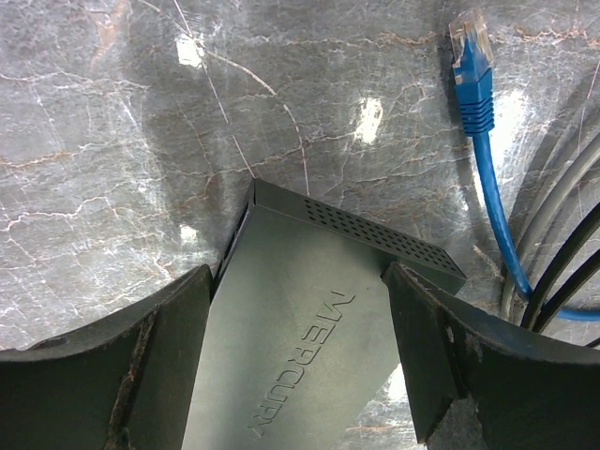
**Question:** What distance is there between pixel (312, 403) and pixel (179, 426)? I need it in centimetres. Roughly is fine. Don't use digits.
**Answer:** Nine centimetres

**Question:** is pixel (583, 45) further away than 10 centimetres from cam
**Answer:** Yes

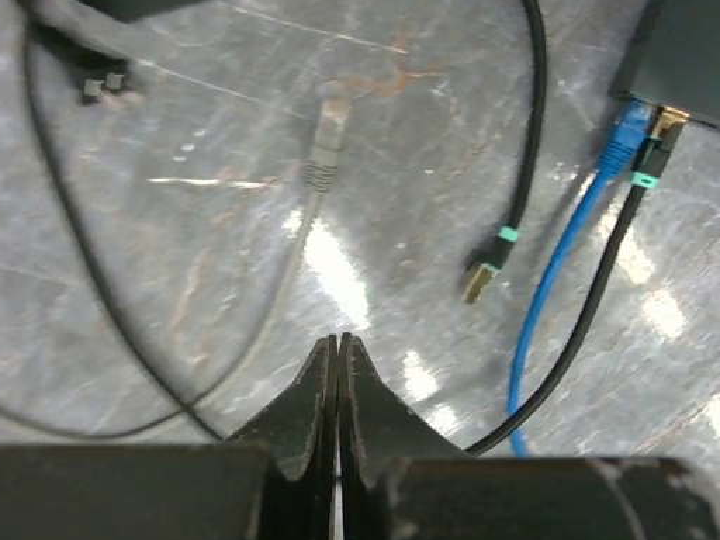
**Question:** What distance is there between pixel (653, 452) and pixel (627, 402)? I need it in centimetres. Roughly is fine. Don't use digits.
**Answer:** Three centimetres

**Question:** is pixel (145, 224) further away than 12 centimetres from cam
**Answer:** Yes

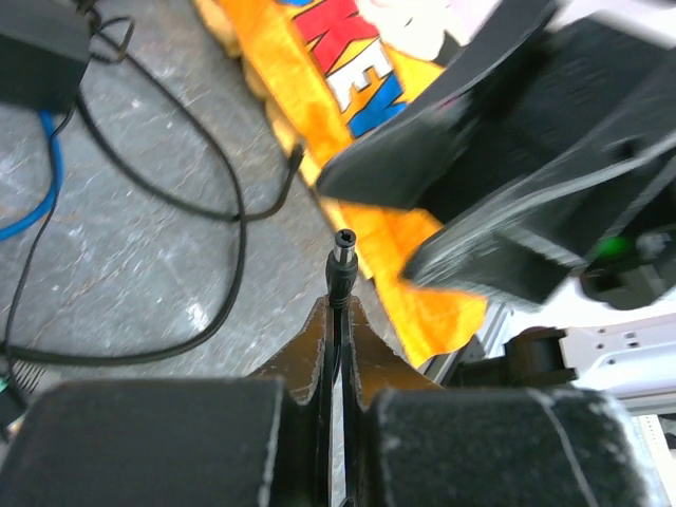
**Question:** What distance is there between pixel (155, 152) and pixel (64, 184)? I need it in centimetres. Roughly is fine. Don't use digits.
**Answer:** Eight centimetres

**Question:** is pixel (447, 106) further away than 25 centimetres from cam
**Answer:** No

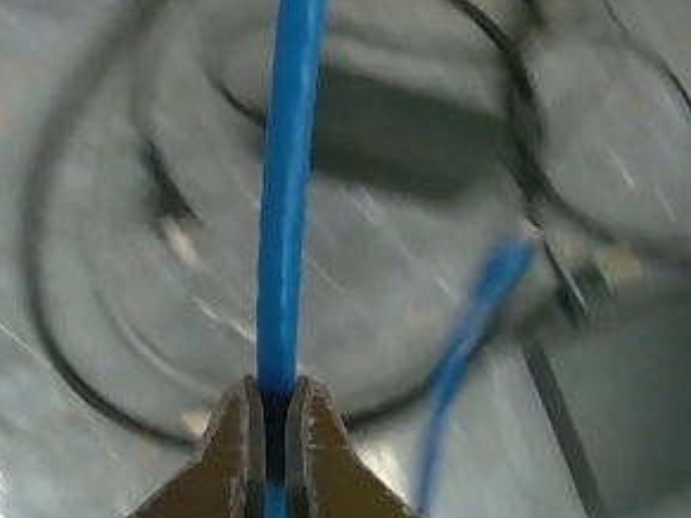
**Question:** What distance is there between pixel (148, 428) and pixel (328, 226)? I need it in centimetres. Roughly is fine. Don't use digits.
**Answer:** Thirteen centimetres

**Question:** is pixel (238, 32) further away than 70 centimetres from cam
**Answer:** No

